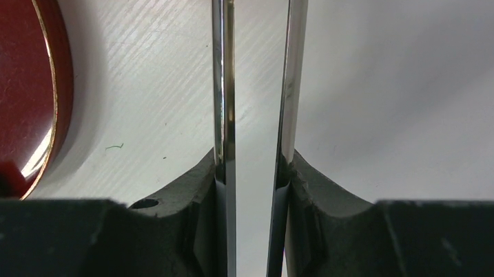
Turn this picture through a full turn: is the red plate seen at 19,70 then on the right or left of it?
left
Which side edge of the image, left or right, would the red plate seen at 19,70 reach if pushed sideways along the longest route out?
right
